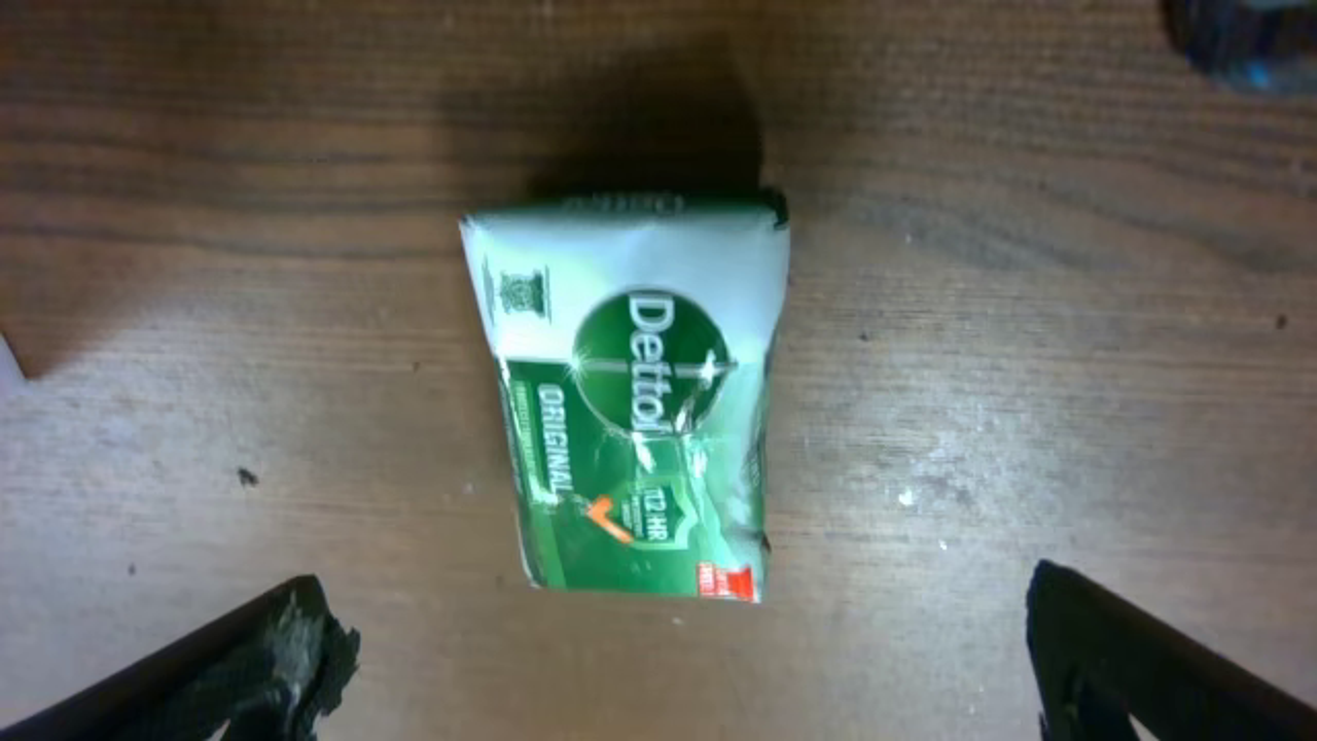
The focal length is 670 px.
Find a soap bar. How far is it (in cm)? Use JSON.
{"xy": [628, 280], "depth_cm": 11.0}
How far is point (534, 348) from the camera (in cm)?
11.8
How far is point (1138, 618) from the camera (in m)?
0.07
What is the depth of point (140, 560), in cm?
19.6
